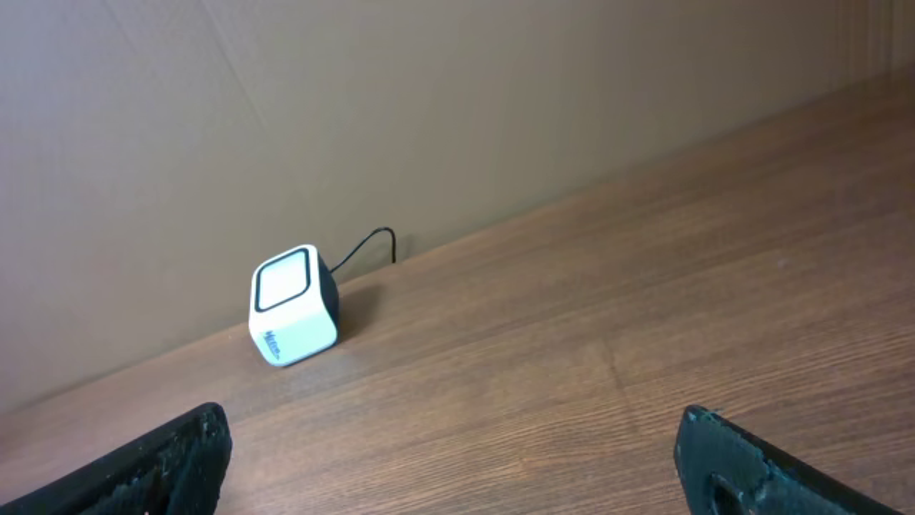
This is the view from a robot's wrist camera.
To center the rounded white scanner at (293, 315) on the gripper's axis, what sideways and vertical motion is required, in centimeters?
Left 17.5cm and down 19.5cm
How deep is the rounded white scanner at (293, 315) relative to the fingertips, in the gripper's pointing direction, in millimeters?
356mm
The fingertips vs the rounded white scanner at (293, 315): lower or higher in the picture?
Lower
